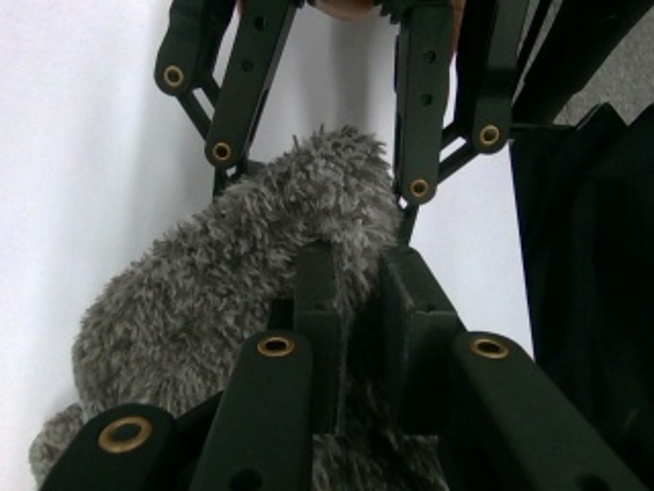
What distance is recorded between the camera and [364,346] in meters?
0.094

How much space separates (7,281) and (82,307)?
3.2cm

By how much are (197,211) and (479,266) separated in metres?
0.123

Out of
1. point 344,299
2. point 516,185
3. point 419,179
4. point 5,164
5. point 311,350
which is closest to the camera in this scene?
point 311,350

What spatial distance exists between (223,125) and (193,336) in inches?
2.22

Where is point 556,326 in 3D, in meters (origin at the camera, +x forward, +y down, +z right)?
(0.261, 0.047, 0.134)

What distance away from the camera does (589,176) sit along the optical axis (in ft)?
0.957

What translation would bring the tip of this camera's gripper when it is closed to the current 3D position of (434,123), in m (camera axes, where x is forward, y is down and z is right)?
(0.002, -0.039, 0.021)

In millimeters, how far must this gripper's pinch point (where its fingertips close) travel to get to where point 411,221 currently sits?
35

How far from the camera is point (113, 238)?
7.06 inches

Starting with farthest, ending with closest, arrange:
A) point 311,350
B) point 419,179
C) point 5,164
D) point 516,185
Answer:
point 516,185 > point 5,164 > point 419,179 > point 311,350

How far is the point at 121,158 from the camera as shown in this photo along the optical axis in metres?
0.188

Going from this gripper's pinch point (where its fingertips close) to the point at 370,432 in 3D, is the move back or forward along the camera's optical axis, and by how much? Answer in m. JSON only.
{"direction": "back", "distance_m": 0.025}

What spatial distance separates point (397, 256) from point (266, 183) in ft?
0.112

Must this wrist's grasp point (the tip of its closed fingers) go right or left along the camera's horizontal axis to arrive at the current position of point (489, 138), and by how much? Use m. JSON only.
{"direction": "right", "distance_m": 0.037}

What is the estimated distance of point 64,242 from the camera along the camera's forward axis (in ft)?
0.579

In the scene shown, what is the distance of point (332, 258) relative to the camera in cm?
9.3

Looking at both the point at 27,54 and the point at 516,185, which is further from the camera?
the point at 516,185

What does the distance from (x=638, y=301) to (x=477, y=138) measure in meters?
0.200

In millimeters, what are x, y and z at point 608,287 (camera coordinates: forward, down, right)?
(265, 25, 166)

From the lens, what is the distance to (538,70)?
0.436m

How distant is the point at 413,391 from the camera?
77 millimetres

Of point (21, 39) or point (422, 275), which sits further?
point (21, 39)

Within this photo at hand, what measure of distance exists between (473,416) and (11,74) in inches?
8.96

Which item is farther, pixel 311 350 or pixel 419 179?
pixel 419 179

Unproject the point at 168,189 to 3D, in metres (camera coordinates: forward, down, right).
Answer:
(0.187, -0.024, -0.067)

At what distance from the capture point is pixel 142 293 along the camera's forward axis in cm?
10.4
